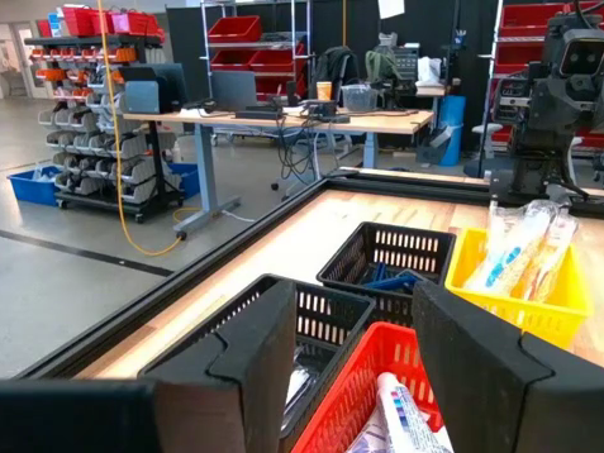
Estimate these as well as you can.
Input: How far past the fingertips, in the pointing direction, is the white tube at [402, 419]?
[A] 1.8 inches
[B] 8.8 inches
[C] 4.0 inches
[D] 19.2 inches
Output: [C] 4.0 inches
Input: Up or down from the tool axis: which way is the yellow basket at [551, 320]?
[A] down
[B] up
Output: [A] down
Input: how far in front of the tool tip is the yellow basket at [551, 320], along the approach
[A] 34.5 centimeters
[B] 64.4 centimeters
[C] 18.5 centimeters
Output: [C] 18.5 centimeters
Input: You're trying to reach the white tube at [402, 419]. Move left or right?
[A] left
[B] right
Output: [B] right
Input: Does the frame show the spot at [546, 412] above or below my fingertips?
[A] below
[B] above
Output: [A] below
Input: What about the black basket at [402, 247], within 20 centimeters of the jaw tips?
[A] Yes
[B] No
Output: [B] No
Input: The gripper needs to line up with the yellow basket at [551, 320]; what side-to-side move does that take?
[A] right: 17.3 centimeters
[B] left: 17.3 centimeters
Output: [A] right: 17.3 centimeters
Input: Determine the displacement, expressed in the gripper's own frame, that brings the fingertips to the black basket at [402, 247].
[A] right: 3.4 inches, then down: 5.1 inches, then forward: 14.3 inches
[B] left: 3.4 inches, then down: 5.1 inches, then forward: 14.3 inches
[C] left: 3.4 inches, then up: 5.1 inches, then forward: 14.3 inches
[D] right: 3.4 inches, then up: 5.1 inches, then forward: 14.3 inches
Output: [A] right: 3.4 inches, then down: 5.1 inches, then forward: 14.3 inches
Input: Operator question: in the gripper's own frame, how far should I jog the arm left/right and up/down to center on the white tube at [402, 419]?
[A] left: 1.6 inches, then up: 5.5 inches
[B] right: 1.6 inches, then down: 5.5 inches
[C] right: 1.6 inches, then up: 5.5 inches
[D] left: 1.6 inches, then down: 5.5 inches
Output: [B] right: 1.6 inches, then down: 5.5 inches
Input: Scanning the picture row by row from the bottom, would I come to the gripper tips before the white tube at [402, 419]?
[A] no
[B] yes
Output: [A] no
